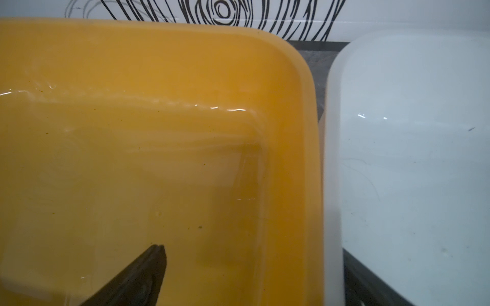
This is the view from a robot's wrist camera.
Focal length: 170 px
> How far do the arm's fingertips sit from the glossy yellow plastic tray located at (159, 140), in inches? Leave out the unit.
5.1
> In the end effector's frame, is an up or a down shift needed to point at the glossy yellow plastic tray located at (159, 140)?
up
